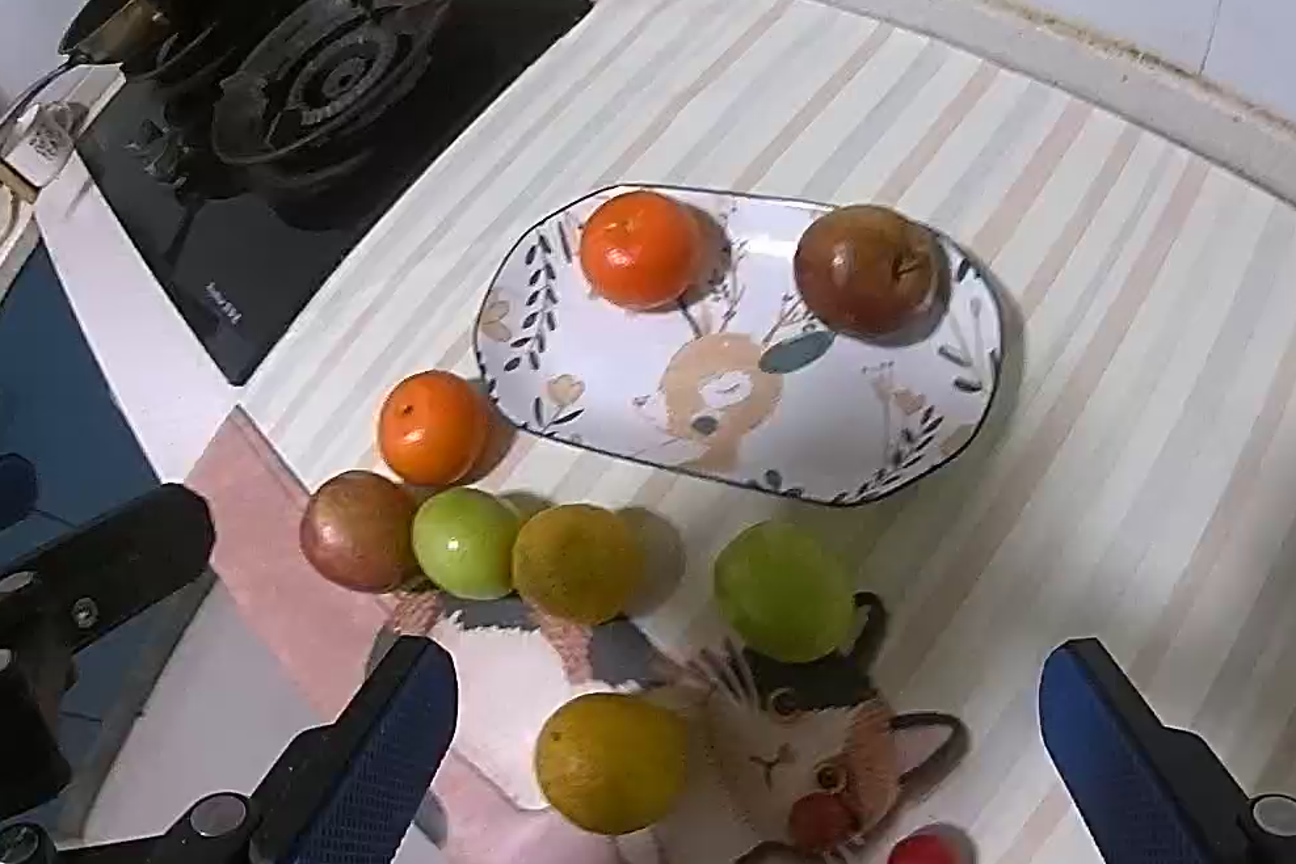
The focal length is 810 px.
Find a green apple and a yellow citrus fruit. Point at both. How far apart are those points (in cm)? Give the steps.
Green apple: pixel (783, 590), depth ≈ 31.9 cm
Yellow citrus fruit: pixel (579, 555), depth ≈ 33.9 cm
Difference in the image plane ≈ 8.7 cm
Depth difference = 33.9 - 31.9 = 2.0 cm
Distance = √(difference in the image plane² + depth difference²) = √(8.7² + 2.0²) = 8.9 cm
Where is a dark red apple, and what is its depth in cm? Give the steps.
Pixel: (863, 258)
Opposite edges: (795, 272), (942, 272)
Apparent size = 942 - 795 = 147 px
Physical size ≈ 6.9 cm
Depth = focal length · physical size / apparent size = 810 · 6.9 / 147 = 38.0 cm
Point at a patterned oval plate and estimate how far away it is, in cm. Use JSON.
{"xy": [732, 383], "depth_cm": 40.8}
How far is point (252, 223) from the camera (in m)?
0.563
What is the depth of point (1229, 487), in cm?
34.0
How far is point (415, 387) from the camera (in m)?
0.401
